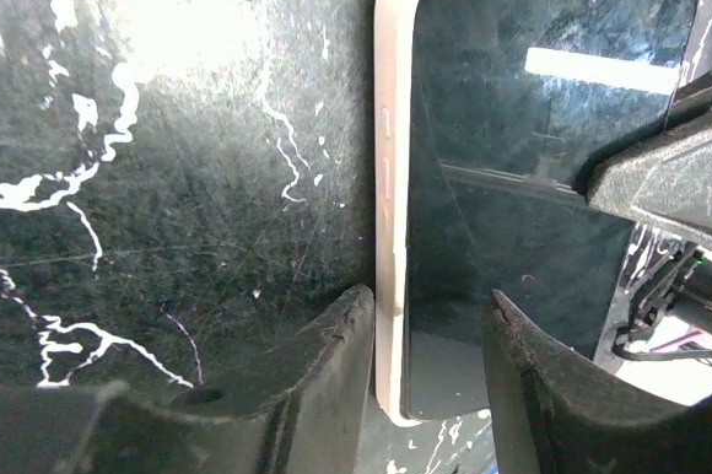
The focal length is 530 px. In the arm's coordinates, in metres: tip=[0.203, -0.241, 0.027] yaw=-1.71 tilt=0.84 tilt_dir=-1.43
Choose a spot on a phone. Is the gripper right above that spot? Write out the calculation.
Phone: pixel (530, 44)
Spot straight below the gripper: (423, 294)
Offset right in the picture ≈ 0.024 m
Offset up in the picture ≈ 0.066 m
Picture right, in the arm's axes = (cos(yaw), sin(yaw)) = (cos(-1.71), sin(-1.71)) = (-0.139, -0.990)
Picture up, in the arm's axes = (-sin(yaw), cos(yaw)) = (0.990, -0.139)
Move = offset right × picture right + offset up × picture up = 0.024 × (-0.139, -0.990) + 0.066 × (0.990, -0.139) = (0.062, -0.033) m
New position = tip + move = (0.203, -0.241) + (0.062, -0.033) = (0.265, -0.274) m
Distance to move = √(0.062² + (-0.033)²) = 0.070 m
Lined up (within 0.02 m)? 0.070 ≥ 0.02, so no
